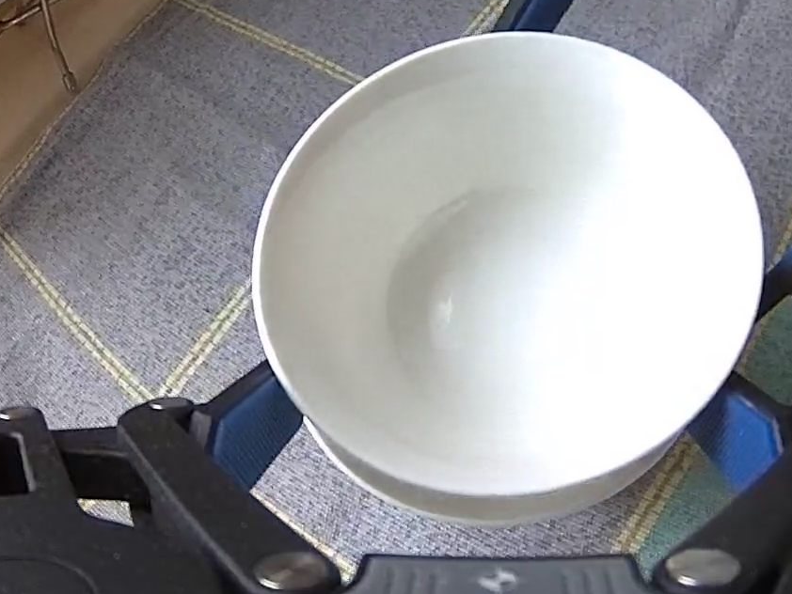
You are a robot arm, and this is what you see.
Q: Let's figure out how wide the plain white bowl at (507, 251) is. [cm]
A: 10.1 centimetres, roughly.
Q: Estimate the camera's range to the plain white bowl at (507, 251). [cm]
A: 16.8 centimetres or so.
